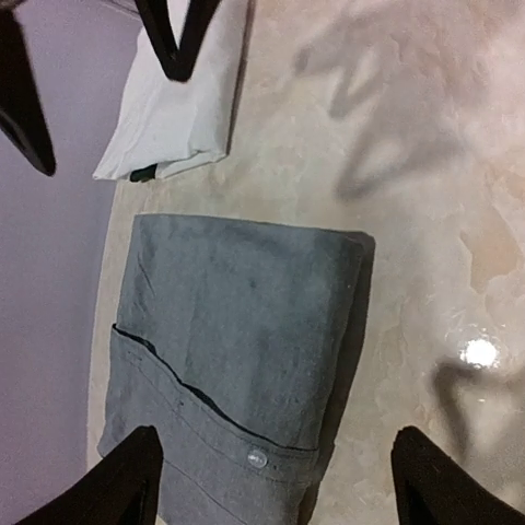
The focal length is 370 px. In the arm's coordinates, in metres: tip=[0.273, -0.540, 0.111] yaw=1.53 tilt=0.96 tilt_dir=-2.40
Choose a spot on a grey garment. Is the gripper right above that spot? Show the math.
Grey garment: at (232, 312)
Spot straight below the gripper: (433, 389)
Error right in the image ≈ -0.111 m
Error up in the image ≈ 0.043 m
Image right, in the arm's axes = (cos(yaw), sin(yaw)) = (cos(1.53), sin(1.53)) = (0.041, 0.999)
Image up, in the arm's axes = (-sin(yaw), cos(yaw)) = (-0.999, 0.041)
Move = error right × image right + error up × image up = -0.111 × (0.041, 0.999) + 0.043 × (-0.999, 0.041) = (-0.048, -0.109) m
Target = tip + move = (0.273, -0.540) + (-0.048, -0.109) = (0.225, -0.649) m
Length of the move = √((-0.048)² + (-0.109)²) = 0.119 m
Lined up (within 0.02 m)? 0.119 ≥ 0.02, so no
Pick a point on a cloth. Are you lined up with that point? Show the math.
Cloth: at (172, 128)
Spot straight below the gripper: (433, 389)
Error right in the image ≈ -0.226 m
Error up in the image ≈ 0.223 m
Image right, in the arm's axes = (cos(yaw), sin(yaw)) = (cos(1.53), sin(1.53)) = (0.041, 0.999)
Image up, in the arm's axes = (-sin(yaw), cos(yaw)) = (-0.999, 0.041)
Move = error right × image right + error up × image up = -0.226 × (0.041, 0.999) + 0.223 × (-0.999, 0.041) = (-0.232, -0.217) m
Target = tip + move = (0.273, -0.540) + (-0.232, -0.217) = (0.041, -0.757) m
Length of the move = √((-0.232)² + (-0.217)²) = 0.318 m
Lined up (within 0.02 m)? 0.318 ≥ 0.02, so no
